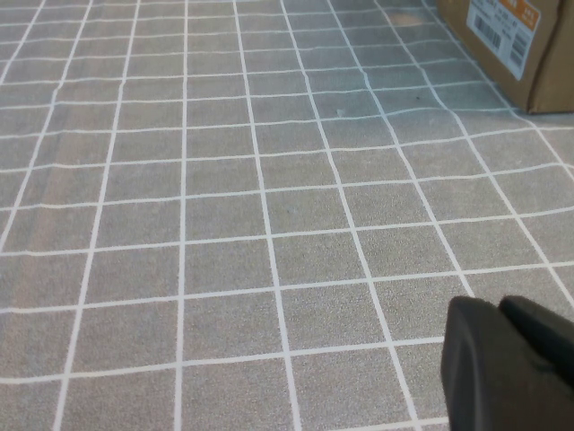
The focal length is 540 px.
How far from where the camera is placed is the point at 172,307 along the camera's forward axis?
0.271m

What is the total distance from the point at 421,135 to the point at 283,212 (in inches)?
4.98

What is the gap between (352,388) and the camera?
238 mm

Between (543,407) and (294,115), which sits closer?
(543,407)

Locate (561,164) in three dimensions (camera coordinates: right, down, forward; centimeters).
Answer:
(18.0, -4.1, 35.7)

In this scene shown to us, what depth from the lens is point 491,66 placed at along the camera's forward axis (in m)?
0.436

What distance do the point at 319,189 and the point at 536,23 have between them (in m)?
0.190

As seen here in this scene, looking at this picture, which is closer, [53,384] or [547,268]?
[53,384]

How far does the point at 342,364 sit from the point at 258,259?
77 mm

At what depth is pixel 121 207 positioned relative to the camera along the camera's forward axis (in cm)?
32.6

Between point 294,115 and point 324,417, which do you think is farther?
point 294,115

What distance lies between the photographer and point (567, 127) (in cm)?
39.0

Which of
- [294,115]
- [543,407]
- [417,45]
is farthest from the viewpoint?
[417,45]

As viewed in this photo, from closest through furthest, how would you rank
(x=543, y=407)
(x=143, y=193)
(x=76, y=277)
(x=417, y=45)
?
(x=543, y=407) → (x=76, y=277) → (x=143, y=193) → (x=417, y=45)

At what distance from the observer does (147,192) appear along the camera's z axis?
33.7 cm

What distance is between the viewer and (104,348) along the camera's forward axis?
0.830 ft

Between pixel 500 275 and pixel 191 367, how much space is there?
6.49 inches

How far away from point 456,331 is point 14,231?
0.919ft

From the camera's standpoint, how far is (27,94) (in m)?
0.422

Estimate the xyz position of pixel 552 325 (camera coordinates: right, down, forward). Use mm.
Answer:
(47, 17, 97)

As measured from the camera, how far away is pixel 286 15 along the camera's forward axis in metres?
0.537

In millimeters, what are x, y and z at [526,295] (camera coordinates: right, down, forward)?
(122, 34, 276)

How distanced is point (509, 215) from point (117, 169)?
24.4 centimetres
